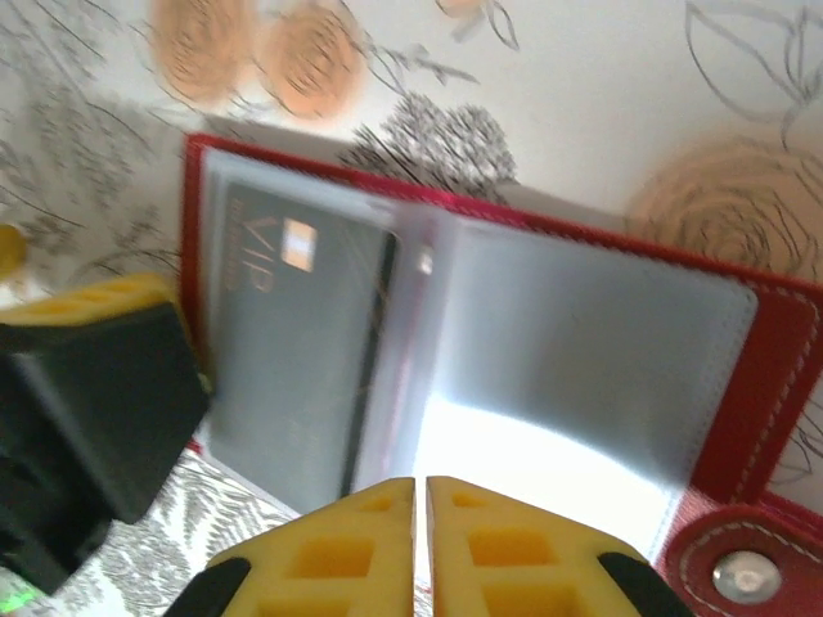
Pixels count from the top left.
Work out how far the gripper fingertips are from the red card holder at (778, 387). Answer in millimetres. 70
